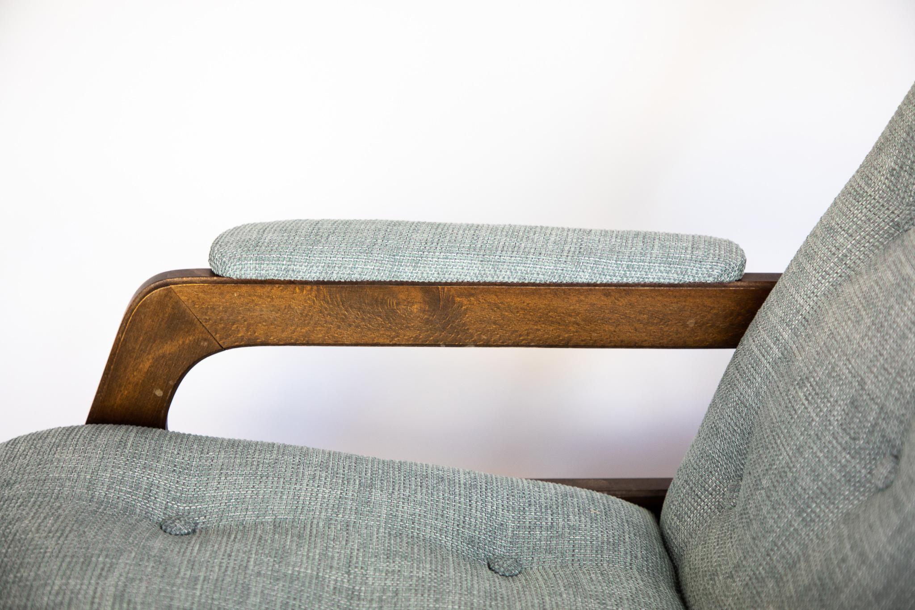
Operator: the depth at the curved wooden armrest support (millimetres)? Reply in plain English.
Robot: The curved wooden armrest support has a depth from the camera of 767 mm.
